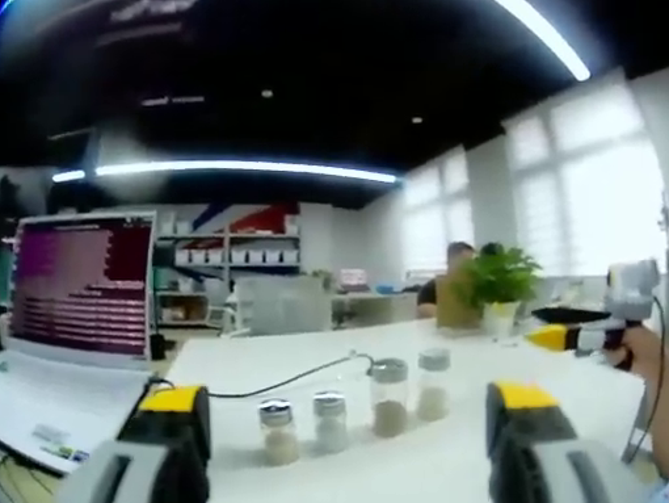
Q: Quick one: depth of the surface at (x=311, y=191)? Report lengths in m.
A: 5.652 metres
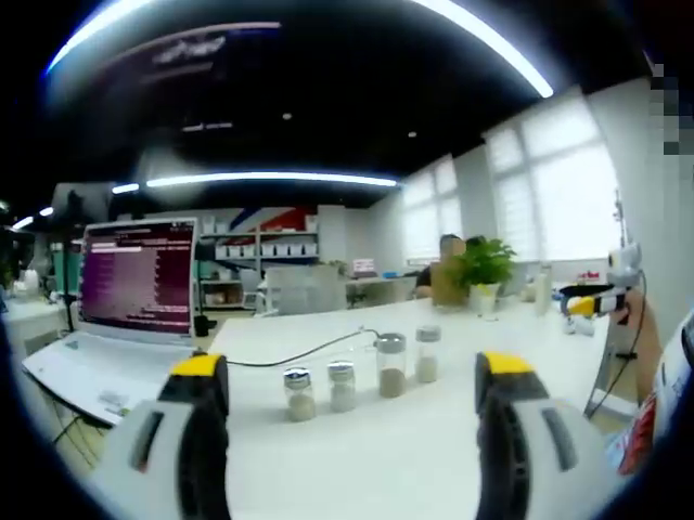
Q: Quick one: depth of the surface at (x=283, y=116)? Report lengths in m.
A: 2.098 metres
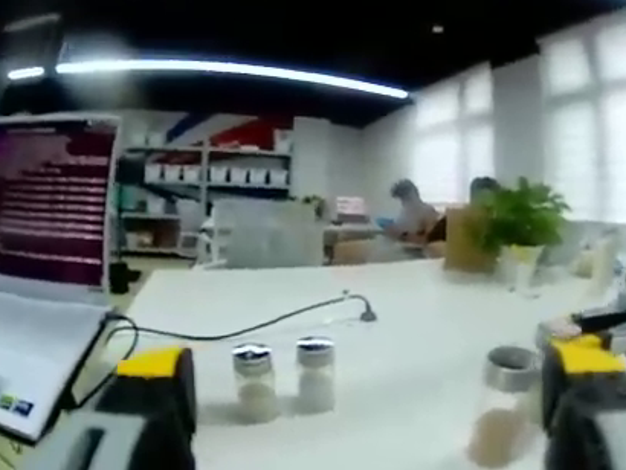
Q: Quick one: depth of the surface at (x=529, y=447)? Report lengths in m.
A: 0.221 metres
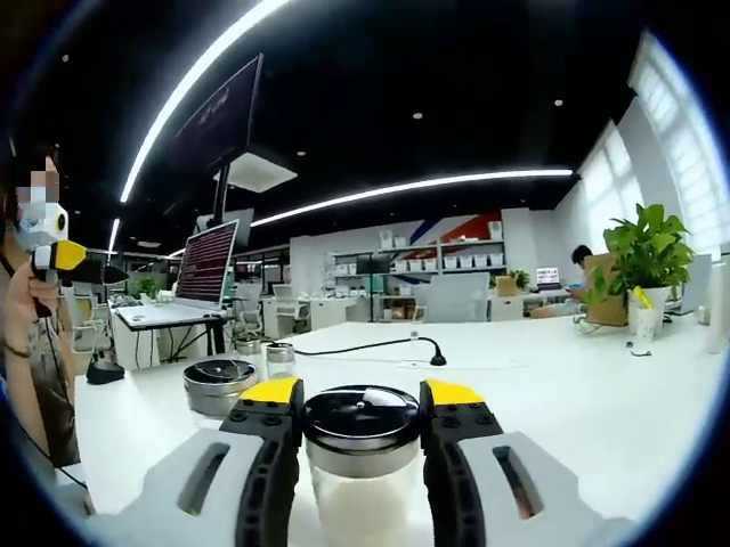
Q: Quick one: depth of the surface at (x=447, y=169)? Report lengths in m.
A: 3.428 metres
